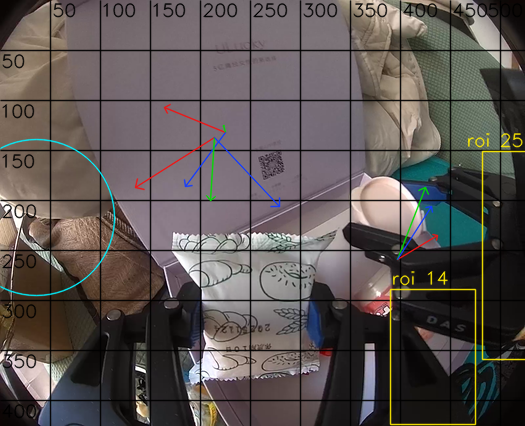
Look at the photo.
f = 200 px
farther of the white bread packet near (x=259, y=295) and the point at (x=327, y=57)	The point at (x=327, y=57)
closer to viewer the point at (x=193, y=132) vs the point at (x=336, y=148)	The point at (x=193, y=132)
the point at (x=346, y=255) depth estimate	0.20 metres
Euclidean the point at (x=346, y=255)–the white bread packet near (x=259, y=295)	0.15 metres
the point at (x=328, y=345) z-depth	0.06 metres
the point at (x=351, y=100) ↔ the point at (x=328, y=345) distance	0.18 metres
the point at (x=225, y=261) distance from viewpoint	0.09 metres
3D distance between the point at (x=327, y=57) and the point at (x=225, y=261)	0.17 metres
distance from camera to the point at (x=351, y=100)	0.15 metres
